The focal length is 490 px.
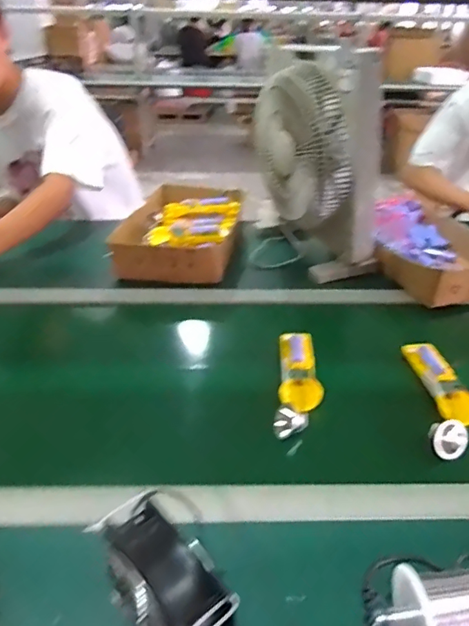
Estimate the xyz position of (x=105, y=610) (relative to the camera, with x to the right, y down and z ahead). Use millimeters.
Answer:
(-109, 255, 458)

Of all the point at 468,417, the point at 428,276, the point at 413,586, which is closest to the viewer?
the point at 413,586

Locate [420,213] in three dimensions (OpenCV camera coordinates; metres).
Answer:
(0.447, -0.240, 1.129)

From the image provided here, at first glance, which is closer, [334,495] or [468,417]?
[334,495]

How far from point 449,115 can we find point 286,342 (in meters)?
0.96

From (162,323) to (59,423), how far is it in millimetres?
227

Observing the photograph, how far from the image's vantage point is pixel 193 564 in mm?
397

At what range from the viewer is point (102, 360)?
86.8 centimetres

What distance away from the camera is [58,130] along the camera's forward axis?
3.654ft

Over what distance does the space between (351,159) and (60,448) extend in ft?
2.30

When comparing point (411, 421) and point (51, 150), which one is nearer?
point (411, 421)

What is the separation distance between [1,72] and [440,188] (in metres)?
1.13

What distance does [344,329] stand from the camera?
0.86 m

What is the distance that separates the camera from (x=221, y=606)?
351mm

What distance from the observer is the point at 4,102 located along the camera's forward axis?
119.3 cm

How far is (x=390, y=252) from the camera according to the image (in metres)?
0.92

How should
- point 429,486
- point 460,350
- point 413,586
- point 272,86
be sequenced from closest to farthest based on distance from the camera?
point 413,586 < point 429,486 < point 460,350 < point 272,86

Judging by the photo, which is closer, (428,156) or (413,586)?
(413,586)

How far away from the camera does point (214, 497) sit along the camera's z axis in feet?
1.82

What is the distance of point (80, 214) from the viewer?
130.8cm

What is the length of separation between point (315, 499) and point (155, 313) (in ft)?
1.56

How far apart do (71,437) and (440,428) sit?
55.9 centimetres

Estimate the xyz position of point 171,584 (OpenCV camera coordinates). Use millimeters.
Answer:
(-45, 198, 385)
